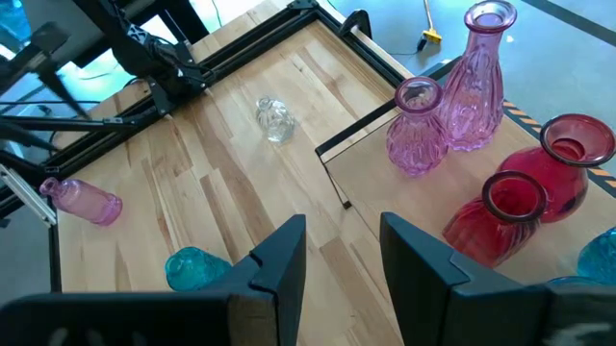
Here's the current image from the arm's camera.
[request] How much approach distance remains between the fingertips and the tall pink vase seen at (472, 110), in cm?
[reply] 20.0 cm
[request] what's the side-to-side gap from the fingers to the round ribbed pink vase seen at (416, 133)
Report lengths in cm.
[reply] right: 8.3 cm
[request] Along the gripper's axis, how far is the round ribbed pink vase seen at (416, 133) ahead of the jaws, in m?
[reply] 0.188 m
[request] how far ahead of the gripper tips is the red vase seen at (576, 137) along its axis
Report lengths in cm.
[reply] 11.9 cm
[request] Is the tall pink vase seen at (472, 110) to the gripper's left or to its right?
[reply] right
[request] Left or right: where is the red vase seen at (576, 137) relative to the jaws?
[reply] right
